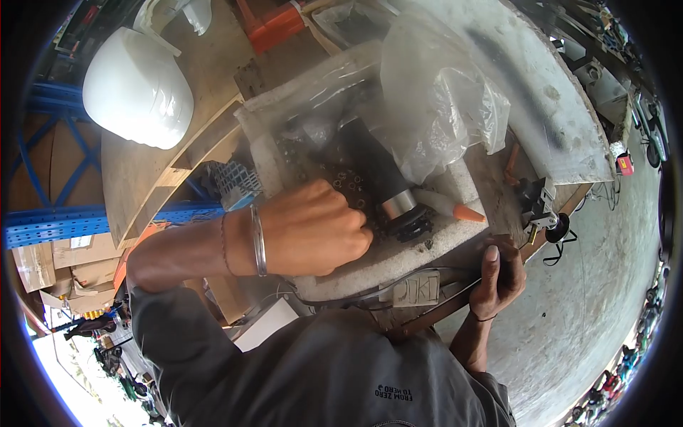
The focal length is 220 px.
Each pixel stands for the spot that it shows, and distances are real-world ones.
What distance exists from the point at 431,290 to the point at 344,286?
0.123 m

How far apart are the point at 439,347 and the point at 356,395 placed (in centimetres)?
18.8

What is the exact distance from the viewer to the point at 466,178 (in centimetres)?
18.4

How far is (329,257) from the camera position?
0.560ft

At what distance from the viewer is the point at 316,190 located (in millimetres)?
181

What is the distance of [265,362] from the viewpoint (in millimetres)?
212

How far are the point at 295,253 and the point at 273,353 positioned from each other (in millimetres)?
182

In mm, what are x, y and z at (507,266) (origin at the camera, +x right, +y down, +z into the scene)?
(190, 63, 194)

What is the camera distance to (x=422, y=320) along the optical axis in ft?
0.965

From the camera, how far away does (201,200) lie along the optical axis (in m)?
1.390

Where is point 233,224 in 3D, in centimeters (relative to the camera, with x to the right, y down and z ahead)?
(-8.3, 1.0, 15.3)

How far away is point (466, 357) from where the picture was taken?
0.982 feet

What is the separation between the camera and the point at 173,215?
99.5 cm

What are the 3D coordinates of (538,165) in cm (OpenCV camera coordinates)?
(29.3, -6.9, 22.3)

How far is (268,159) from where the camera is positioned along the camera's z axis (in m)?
0.213
